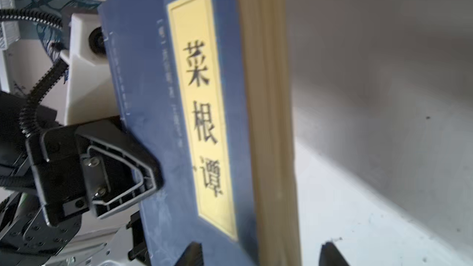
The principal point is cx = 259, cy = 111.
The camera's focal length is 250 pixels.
- Relative to the gripper's fingertips, what are the x, y and z of the yellow label? Camera axes x right, y down, z forward; units millimetres.
= (-25, -85, -3)
- Where in 3D space is the book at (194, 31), relative to the camera? Use the camera axes x right, y down, z forward and give the answer in millimetres.
= (-25, -28, 92)
